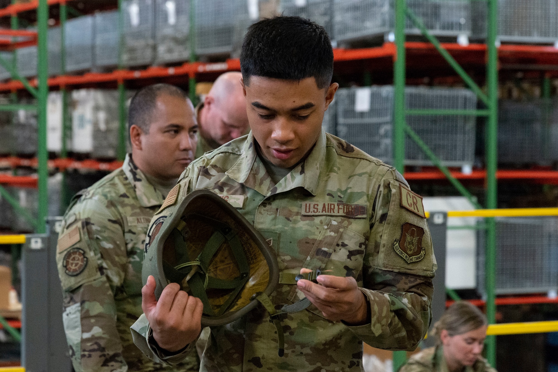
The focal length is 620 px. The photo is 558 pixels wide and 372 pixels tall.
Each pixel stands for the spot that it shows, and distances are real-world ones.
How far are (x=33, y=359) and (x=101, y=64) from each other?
5.72m

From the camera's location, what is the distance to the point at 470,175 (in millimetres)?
5590

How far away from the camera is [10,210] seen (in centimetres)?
809

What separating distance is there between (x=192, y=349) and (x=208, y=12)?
5.01 meters

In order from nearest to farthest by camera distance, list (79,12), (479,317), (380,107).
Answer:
1. (479,317)
2. (380,107)
3. (79,12)

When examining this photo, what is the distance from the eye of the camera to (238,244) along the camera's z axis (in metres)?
1.44

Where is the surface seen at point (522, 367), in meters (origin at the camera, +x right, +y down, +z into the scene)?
(2.13, 1.59, 5.44)

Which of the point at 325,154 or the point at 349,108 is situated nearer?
the point at 325,154

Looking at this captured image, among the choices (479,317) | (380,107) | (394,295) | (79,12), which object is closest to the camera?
(394,295)

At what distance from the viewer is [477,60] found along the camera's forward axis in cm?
605

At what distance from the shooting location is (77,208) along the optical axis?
2.16m

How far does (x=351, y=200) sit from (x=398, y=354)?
9.44ft

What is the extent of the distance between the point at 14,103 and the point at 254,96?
8.54 meters

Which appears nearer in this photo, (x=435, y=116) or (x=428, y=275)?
(x=428, y=275)

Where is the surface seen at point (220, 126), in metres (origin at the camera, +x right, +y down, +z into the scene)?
(-0.28, -0.29, 3.00)

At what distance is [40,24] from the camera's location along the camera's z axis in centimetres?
548

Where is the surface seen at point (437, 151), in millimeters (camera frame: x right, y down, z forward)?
(1397, -303, 5484)

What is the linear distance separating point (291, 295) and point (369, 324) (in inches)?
8.4

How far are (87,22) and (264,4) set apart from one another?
9.67 ft

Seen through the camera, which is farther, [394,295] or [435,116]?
[435,116]

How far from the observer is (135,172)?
232 cm

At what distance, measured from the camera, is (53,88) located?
30.2 ft

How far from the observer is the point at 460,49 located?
5535 millimetres
